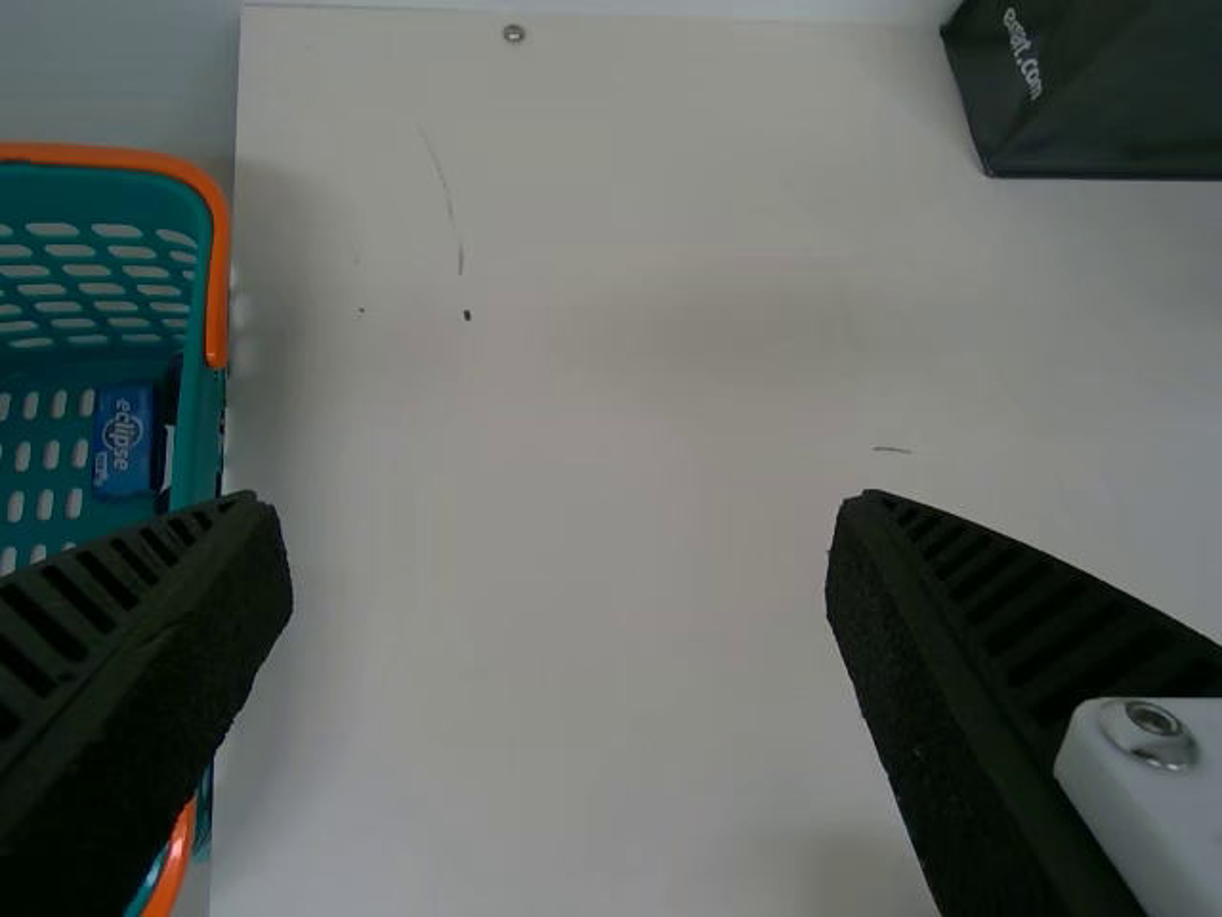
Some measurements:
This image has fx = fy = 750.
Does the small blue packet measure more than 30 millimetres in width?
Yes.
From what you can see on screen, is the basket at (111,234) up or down from the small blue packet?
up
Which way sideways should the small blue packet move so that it sits halfway across the photo horizontally?
right
